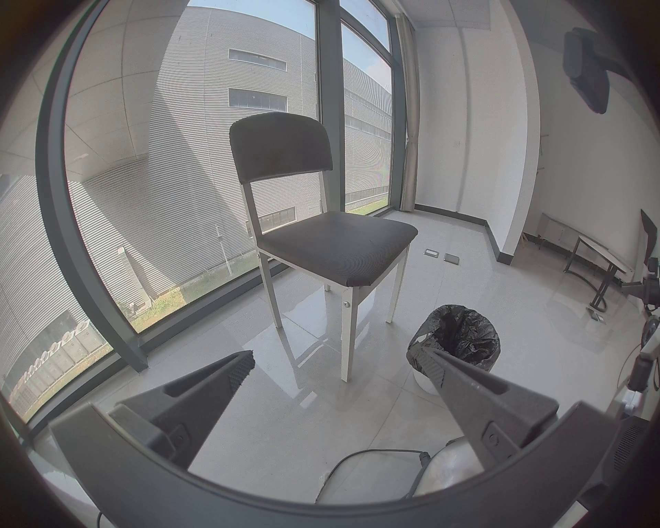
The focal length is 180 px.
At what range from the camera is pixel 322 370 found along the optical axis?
0.590m

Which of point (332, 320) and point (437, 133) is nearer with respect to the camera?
point (332, 320)

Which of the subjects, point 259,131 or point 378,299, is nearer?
point 259,131

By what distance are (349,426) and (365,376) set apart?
0.601 ft

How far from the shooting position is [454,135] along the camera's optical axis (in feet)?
5.705

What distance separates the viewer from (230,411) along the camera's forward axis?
1.429ft

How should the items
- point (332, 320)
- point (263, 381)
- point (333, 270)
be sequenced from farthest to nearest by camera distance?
1. point (332, 320)
2. point (263, 381)
3. point (333, 270)

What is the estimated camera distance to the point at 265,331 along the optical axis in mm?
742

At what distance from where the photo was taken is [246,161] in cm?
41.1

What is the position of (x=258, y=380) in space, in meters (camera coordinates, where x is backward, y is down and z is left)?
(-0.545, 0.411, 0.253)

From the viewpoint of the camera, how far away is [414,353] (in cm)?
44.5

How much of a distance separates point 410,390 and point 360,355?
0.225 m

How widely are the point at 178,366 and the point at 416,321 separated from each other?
1068mm

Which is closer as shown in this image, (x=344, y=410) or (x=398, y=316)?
(x=344, y=410)

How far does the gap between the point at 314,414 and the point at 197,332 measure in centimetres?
65.9

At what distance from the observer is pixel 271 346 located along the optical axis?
67.4 cm

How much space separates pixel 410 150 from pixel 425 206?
0.851 meters

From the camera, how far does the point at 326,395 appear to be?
0.508 meters

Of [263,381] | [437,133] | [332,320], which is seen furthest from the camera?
[437,133]

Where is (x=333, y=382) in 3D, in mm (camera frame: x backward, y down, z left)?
(-548, 403, -15)

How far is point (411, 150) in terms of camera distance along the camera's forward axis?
1996 millimetres

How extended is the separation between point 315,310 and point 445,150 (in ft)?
8.660

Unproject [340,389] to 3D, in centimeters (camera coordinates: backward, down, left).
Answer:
(-52.6, 41.6, -3.8)
